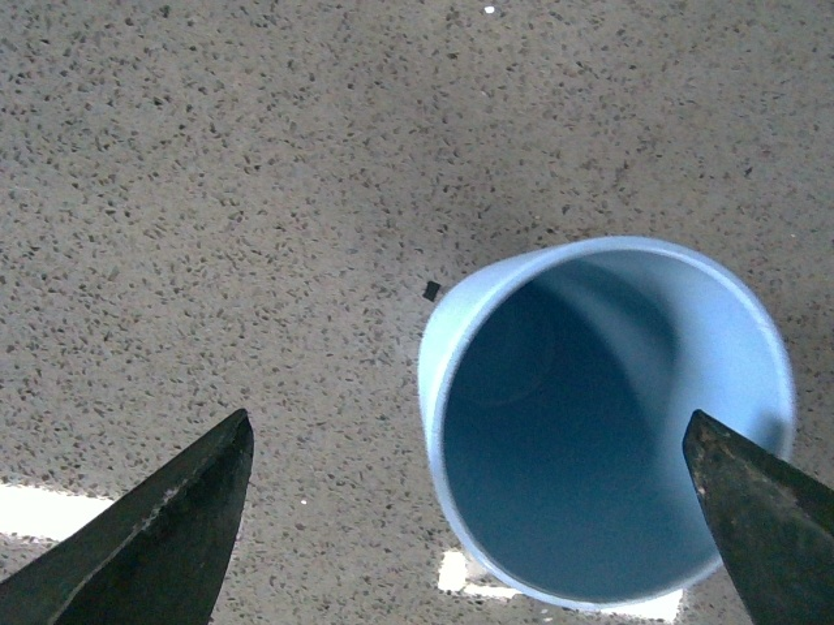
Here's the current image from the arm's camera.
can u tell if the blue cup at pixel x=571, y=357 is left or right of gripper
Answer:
right
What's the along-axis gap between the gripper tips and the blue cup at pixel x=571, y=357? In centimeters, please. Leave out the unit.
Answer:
8.8
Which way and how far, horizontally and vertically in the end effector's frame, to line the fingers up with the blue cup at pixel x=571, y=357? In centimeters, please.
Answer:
right 5.0, then down 4.3
